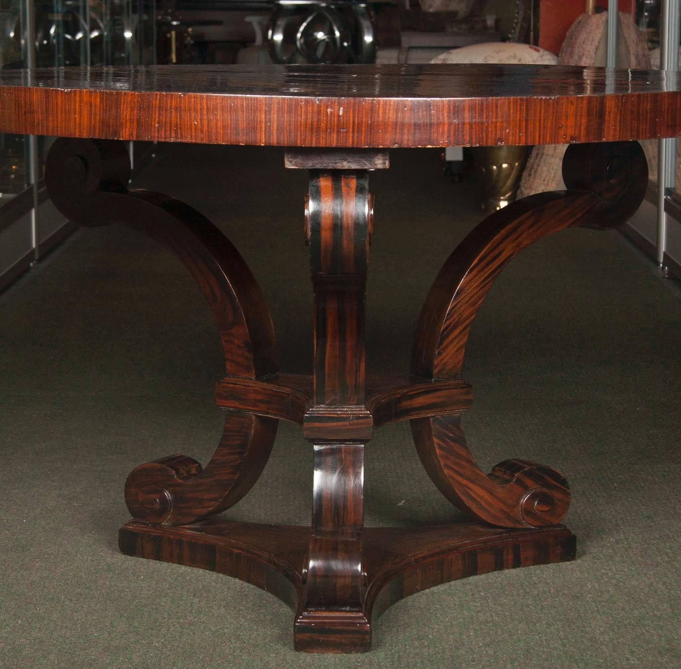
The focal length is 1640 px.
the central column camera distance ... 2.19 m.
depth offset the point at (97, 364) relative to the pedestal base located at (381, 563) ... 1.11 m.
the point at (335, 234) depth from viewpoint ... 2.09 m.
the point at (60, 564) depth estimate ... 2.39 m.
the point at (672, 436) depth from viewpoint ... 2.92 m.
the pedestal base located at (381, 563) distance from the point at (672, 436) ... 0.84 m.
